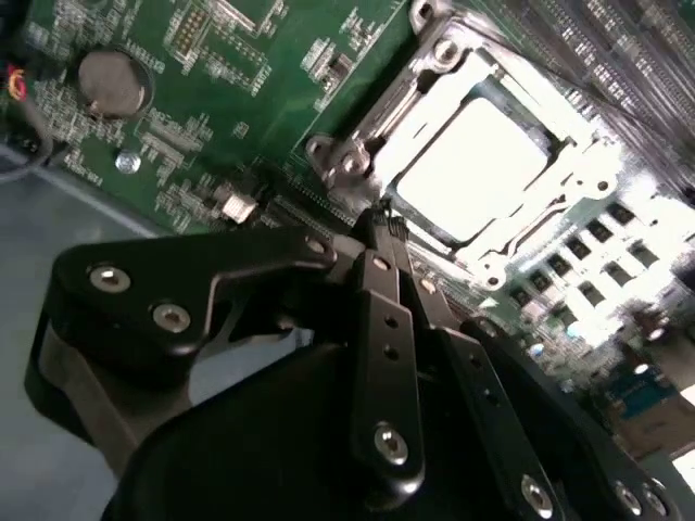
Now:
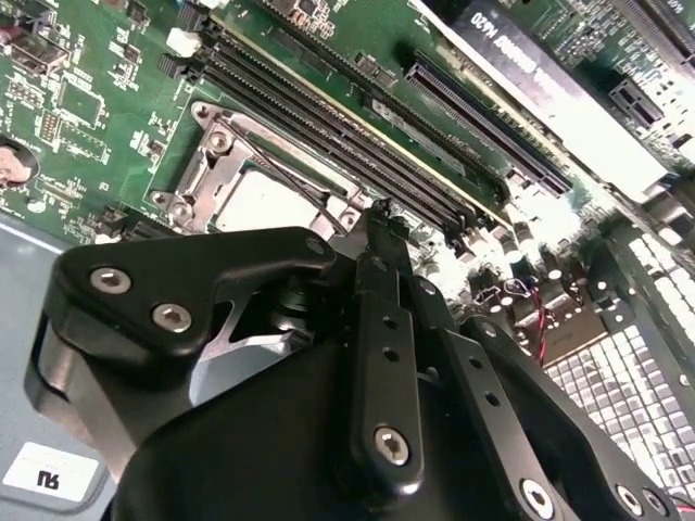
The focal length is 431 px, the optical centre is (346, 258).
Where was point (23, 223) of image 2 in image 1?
[98, 190]
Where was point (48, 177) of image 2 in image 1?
[161, 113]
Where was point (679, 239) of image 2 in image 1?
out of view
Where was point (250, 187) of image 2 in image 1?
[467, 125]
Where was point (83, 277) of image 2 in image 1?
on the gripper
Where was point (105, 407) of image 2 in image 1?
on the gripper
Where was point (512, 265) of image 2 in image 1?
out of view
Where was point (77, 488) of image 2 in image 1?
out of view
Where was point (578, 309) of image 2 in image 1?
out of view
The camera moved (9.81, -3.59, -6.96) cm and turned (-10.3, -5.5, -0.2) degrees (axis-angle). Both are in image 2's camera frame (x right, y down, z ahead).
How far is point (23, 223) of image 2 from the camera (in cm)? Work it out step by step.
In image 1: (98, 190)
Lens distortion: small
With the camera's turn undone = (98, 190) rotated by (10.3, 5.5, 0.2) degrees = (141, 112)
Parallax in x = 141 - 23 = 118 px
Pixels from centre = 141 - 346 = -205 px
Depth = (focal length * move right - pixels from centre * move ahead) / parallax = (431 * 9.81 - (-205) * (-6.96)) / 118 = (4228.11 - 1426.8) / 118 = 2801.31 / 118 = 23.7 cm
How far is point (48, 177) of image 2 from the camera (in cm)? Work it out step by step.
In image 1: (161, 113)
Lens distortion: small
With the camera's turn undone = (161, 113) rotated by (10.3, 5.5, 0.2) degrees = (196, 27)
Parallax in y = 27 - 177 = -150 px
Pixels from centre = 27 - 258 = -231 px
Depth = (focal length * move down - pixels from centre * move ahead) / parallax = (431 * (-3.59) - (-231) * (-6.96)) / (-150) = (-1547.29 - 1607.76) / (-150) = -3155.05 / (-150) = 21.0 cm
